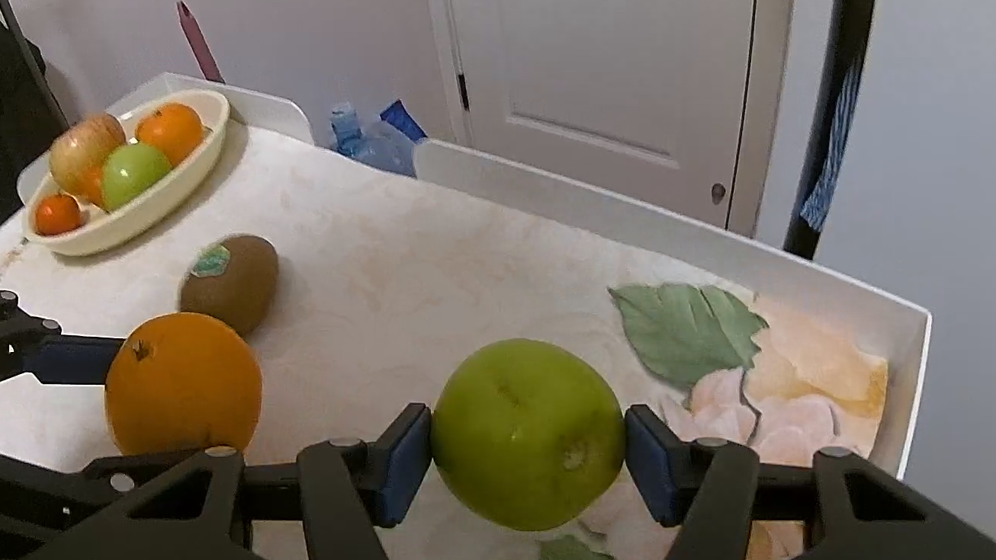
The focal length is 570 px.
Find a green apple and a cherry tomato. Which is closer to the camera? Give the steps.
Green apple: at (526, 426), depth ≈ 11.9 cm
Cherry tomato: at (56, 212), depth ≈ 32.1 cm
Compare the depths: 11.9 < 32.1
Closer to the camera: green apple
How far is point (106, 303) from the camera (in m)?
0.288
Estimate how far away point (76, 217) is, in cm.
33.7
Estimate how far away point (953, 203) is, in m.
0.215
